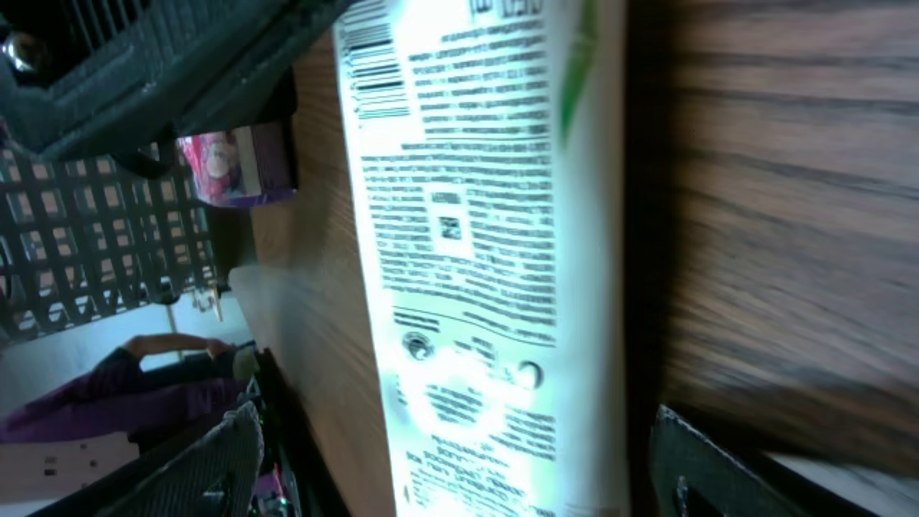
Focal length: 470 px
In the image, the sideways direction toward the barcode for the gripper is left.
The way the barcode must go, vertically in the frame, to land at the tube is down.
